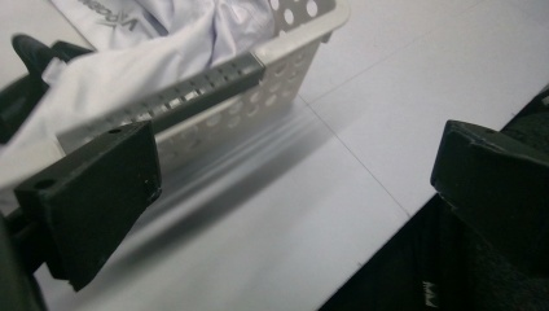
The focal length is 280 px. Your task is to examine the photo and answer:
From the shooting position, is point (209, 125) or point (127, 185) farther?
point (209, 125)

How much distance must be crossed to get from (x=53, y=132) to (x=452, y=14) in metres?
0.364

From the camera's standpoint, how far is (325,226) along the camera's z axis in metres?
0.176

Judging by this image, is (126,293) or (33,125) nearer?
(33,125)

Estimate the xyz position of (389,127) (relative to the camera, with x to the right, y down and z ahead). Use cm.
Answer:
(8.9, -2.2, 21.8)

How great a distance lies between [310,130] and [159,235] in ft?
0.397

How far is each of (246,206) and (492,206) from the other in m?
0.129

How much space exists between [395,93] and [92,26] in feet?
0.817

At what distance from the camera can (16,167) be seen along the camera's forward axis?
76 millimetres

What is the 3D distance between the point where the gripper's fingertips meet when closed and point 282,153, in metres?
0.087

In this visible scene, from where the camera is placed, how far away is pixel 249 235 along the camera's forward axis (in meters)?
0.167

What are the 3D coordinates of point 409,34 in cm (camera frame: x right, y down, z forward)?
(13.2, -11.9, 27.3)

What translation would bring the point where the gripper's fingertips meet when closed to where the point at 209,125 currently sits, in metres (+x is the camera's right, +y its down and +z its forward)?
(-0.041, -0.012, 0.049)

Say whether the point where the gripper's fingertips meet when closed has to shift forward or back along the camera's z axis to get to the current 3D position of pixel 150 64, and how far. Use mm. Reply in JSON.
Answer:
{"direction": "forward", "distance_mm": 25}

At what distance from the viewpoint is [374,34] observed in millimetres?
264

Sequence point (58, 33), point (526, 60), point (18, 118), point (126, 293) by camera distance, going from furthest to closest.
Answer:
point (526, 60), point (58, 33), point (18, 118), point (126, 293)

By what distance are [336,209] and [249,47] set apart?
119 millimetres

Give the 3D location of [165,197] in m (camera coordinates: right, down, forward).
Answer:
(-0.066, 0.025, 0.170)

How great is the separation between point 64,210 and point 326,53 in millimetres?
232

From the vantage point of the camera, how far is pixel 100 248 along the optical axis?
0.065 meters

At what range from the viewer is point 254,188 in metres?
0.180

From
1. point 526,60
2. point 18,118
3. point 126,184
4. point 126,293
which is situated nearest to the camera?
point 126,184

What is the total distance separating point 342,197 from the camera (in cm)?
18.6

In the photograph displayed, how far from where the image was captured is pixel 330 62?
0.241 metres

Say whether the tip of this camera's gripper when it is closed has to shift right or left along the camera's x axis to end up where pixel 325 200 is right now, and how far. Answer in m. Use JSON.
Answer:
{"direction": "right", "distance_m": 0.029}

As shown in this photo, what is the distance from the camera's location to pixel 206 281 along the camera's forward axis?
0.500 ft
